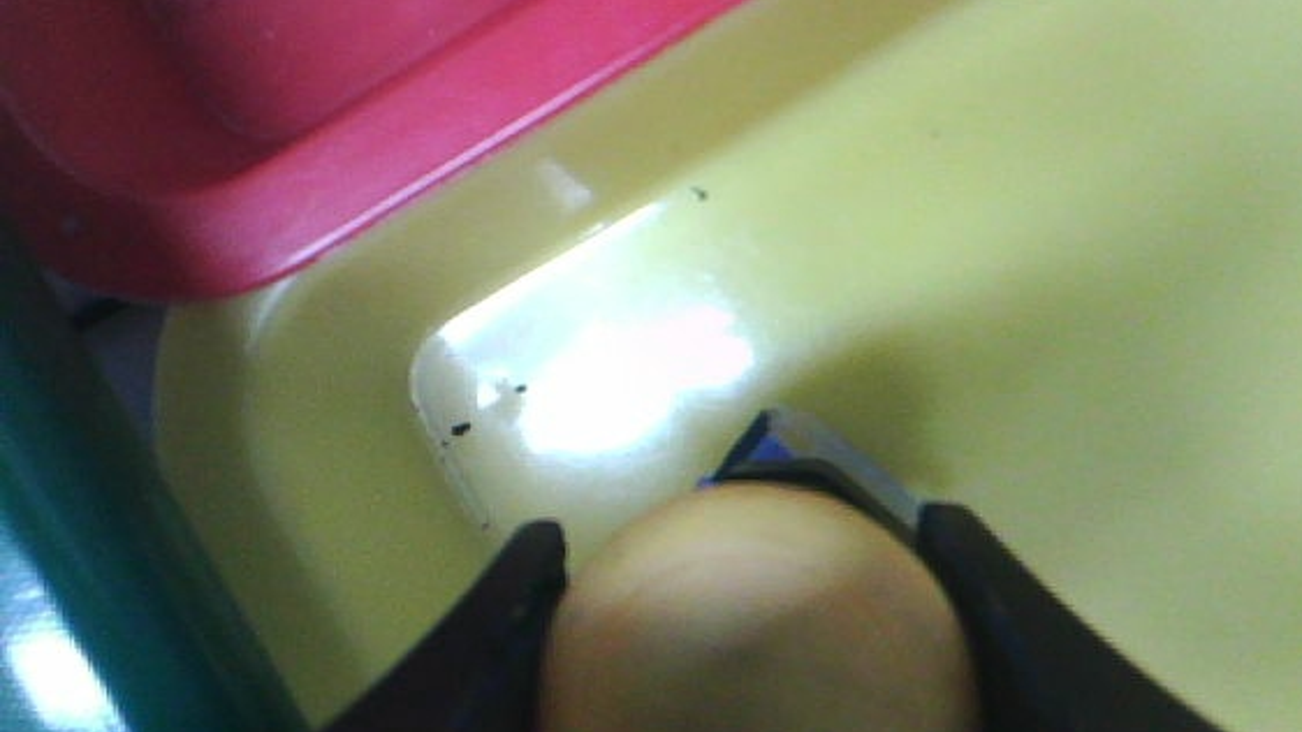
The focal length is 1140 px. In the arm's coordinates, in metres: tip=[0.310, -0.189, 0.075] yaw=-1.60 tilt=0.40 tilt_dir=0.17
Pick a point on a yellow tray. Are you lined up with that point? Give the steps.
Yellow tray: pixel (1078, 191)
Spot straight below the gripper: (763, 606)
Gap right in the picture ≈ 0.044 m
Gap up in the picture ≈ 0.048 m
Picture right, in the arm's axes = (cos(yaw), sin(yaw)) = (cos(-1.60), sin(-1.60)) = (-0.029, -1.000)
Picture up, in the arm's axes = (-sin(yaw), cos(yaw)) = (1.000, -0.029)
Move = gap right × picture right + gap up × picture up = 0.044 × (-0.029, -1.000) + 0.048 × (1.000, -0.029) = (0.047, -0.045) m
Goal = tip + move = (0.310, -0.189) + (0.047, -0.045) = (0.357, -0.234) m
Distance to move = √(0.047² + (-0.045)²) = 0.065 m
Lined up (within 0.02 m)? 0.065 ≥ 0.02, so no
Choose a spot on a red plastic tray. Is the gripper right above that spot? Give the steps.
Red plastic tray: pixel (269, 28)
Spot straight below the gripper: (763, 606)
Gap right in the picture ≈ -0.079 m
Gap up in the picture ≈ 0.077 m
Picture right, in the arm's axes = (cos(yaw), sin(yaw)) = (cos(-1.60), sin(-1.60)) = (-0.029, -1.000)
Picture up, in the arm's axes = (-sin(yaw), cos(yaw)) = (1.000, -0.029)
Move = gap right × picture right + gap up × picture up = -0.079 × (-0.029, -1.000) + 0.077 × (1.000, -0.029) = (0.079, 0.077) m
Goal = tip + move = (0.310, -0.189) + (0.079, 0.077) = (0.389, -0.112) m
Distance to move = √(0.079² + 0.077²) = 0.110 m
Lined up (within 0.02 m)? 0.110 ≥ 0.02, so no
